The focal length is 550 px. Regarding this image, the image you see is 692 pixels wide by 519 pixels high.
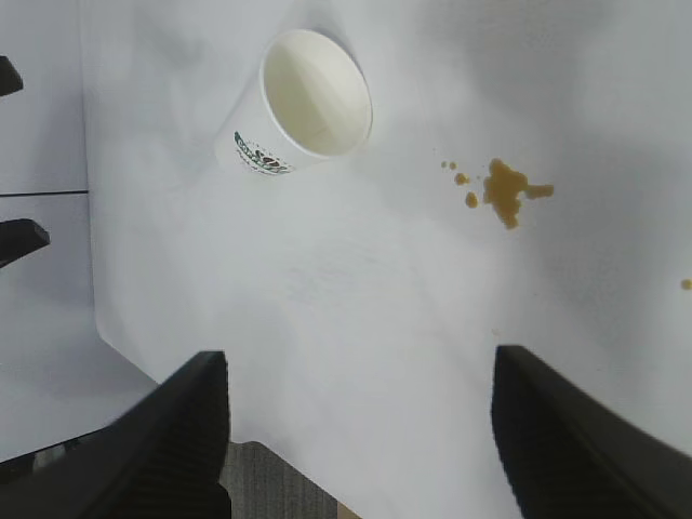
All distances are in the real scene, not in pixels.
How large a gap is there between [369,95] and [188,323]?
0.32 m

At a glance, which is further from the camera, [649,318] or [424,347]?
[424,347]

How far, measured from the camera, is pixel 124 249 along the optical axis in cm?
66.7

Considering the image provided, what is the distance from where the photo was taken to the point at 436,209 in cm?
34.0

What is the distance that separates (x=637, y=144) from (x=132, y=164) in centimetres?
53.0

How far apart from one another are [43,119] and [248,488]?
1.57 m

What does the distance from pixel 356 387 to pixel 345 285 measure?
0.07m

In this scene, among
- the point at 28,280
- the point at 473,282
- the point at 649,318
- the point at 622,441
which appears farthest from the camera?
the point at 28,280

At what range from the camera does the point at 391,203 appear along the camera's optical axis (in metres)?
0.36

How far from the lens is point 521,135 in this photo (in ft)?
0.97

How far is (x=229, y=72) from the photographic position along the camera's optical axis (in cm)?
47.8

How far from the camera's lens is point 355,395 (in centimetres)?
40.1

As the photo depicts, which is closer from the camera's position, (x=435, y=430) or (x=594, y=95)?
(x=594, y=95)

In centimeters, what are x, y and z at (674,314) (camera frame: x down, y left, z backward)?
(3.0, -14.8, -25.5)

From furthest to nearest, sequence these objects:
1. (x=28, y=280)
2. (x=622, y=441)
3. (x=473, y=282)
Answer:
(x=28, y=280) → (x=473, y=282) → (x=622, y=441)

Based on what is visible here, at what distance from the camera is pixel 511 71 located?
0.30m

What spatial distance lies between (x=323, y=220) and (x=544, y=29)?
196mm

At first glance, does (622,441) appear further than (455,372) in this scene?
No

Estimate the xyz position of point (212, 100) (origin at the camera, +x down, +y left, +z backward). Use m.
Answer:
(-0.133, 0.123, -0.500)

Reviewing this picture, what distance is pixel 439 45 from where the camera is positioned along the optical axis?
328mm

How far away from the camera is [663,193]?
25.2 centimetres

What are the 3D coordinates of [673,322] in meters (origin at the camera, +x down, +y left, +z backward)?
(0.034, -0.148, -0.256)

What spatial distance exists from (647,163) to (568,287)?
0.07 m
